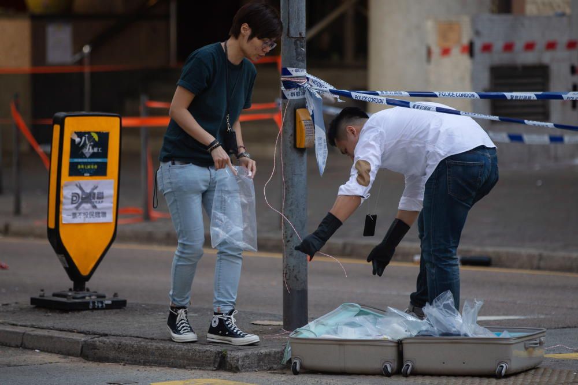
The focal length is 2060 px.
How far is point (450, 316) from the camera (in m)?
10.805
